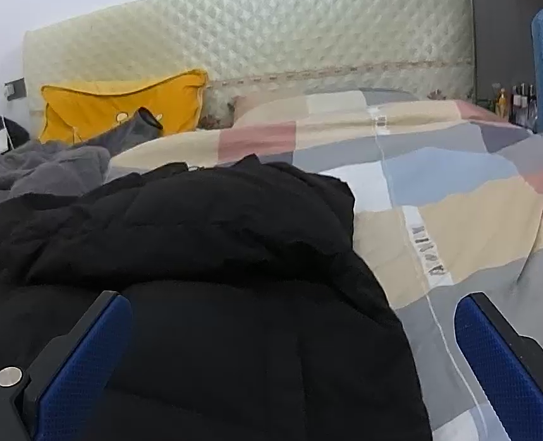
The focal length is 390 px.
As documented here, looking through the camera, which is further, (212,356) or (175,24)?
(175,24)

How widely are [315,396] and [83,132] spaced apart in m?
1.199

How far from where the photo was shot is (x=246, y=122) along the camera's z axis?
3.465ft

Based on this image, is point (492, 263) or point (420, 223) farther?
point (420, 223)

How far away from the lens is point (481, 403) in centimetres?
23.0

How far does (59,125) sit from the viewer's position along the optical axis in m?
1.176

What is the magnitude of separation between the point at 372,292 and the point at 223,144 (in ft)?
2.082

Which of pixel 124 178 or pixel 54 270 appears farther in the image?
pixel 124 178

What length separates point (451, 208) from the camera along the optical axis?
552 mm

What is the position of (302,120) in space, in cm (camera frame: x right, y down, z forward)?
(7.8, -25.3, 96.4)

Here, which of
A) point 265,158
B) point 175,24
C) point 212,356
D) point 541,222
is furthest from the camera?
point 175,24

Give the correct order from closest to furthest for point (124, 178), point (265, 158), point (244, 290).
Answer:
1. point (244, 290)
2. point (124, 178)
3. point (265, 158)

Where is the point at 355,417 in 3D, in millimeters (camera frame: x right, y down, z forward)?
(55, 136, 236)

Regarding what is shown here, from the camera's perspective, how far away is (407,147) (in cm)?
75.1

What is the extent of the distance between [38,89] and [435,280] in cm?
151.5

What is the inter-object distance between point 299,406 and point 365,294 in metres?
0.134

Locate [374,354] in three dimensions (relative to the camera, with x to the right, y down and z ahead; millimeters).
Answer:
(77, 104, 277)

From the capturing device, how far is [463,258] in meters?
0.433

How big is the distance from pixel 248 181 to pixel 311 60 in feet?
3.063

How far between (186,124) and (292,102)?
32.6 cm

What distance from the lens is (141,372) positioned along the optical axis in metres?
0.240

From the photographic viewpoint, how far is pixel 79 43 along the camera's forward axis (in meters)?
1.208

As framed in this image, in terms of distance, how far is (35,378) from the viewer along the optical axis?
0.230ft
